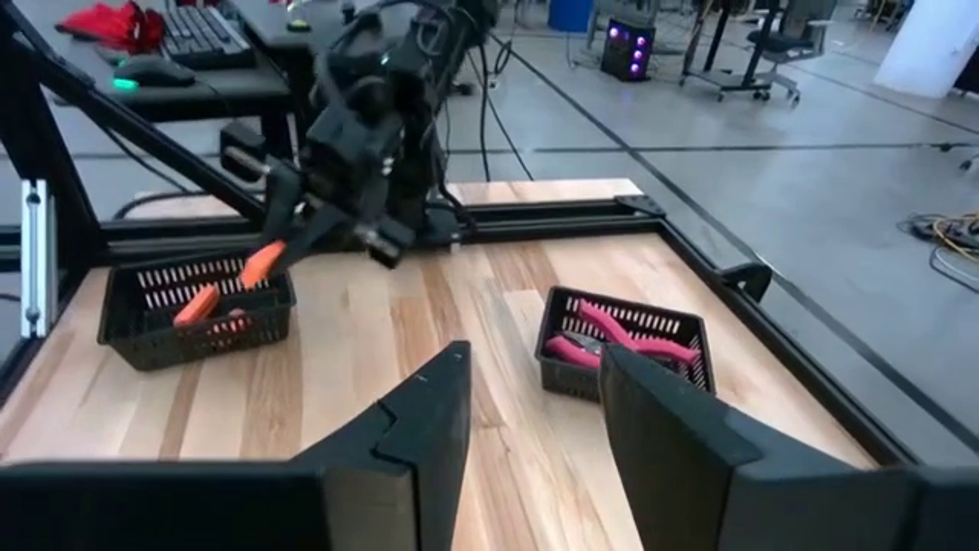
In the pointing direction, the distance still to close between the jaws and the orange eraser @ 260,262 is 0.275 meters.
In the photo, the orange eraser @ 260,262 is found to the left of the gripper.
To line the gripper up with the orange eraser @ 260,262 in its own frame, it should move 0.193 meters left and 0.070 meters down.
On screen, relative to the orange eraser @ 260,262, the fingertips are lower.
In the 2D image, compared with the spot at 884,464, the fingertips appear higher.
